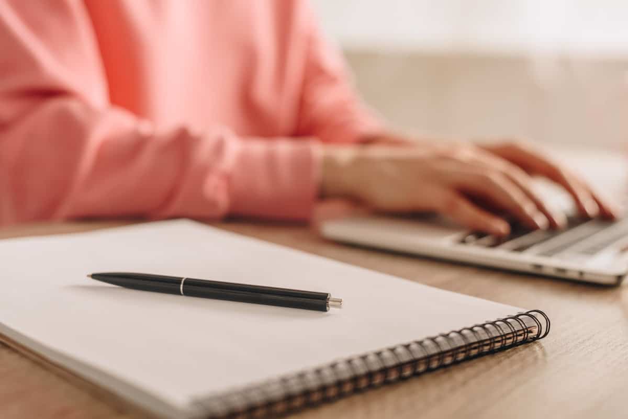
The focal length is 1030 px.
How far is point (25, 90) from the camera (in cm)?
77.5
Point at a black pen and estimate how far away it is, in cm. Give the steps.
Location: (223, 291)
Opposite edges: (89, 276), (341, 304)
Apparent span = sqrt((341 - 89)**2 + (304 - 276)**2) = 254 px
True span ~ 13.5 cm
Distance from the camera = focal length * true span / apparent span = 1030 * 13.5 / 254 = 54.7 cm
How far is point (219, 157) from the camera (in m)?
0.775
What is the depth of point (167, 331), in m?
0.515
